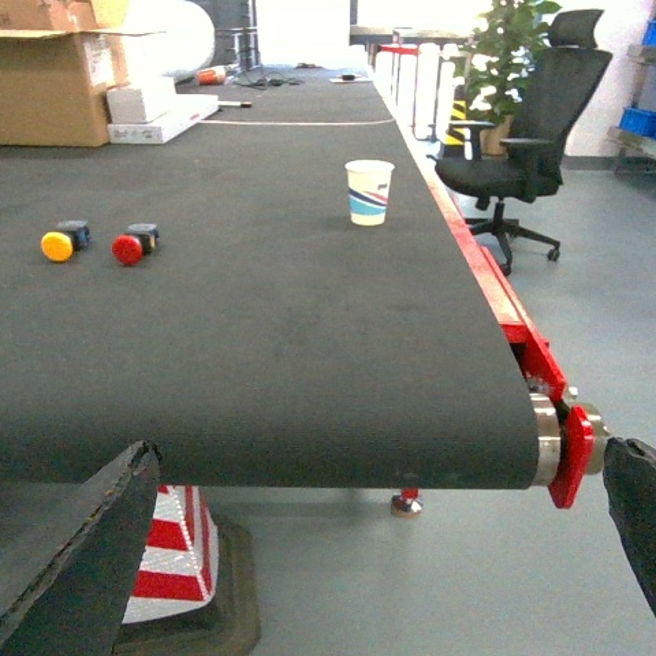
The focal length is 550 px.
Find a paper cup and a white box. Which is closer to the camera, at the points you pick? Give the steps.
Paper cup: at (369, 176), depth ≈ 84.1 cm
White box: at (135, 103), depth ≈ 134.1 cm
Depths: 84.1 < 134.1
Closer: paper cup
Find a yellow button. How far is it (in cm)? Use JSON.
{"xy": [56, 246], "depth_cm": 72.8}
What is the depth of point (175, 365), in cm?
53.3
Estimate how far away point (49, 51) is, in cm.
123.7
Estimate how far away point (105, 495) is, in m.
0.082
